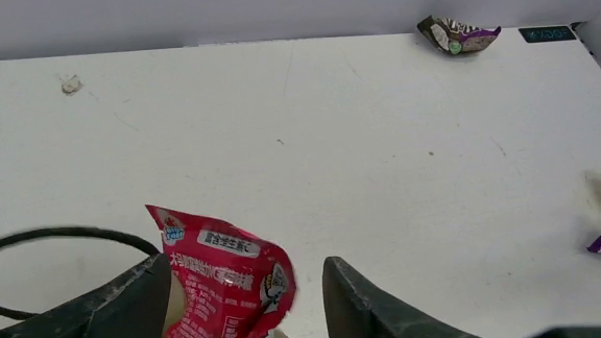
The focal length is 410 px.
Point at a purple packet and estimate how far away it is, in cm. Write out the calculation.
Pixel: (458, 35)
Edge pixels: (420, 32), (491, 43)
Apparent span = sqrt((491 - 420)^2 + (43 - 32)^2) = 72 px
True span: about 10.4 cm
Distance from the camera = focal length * true span / apparent span = 410 * 10.4 / 72 = 59.2 cm
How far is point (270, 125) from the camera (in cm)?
52.3
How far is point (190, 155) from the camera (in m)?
0.487
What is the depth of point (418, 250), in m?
0.480
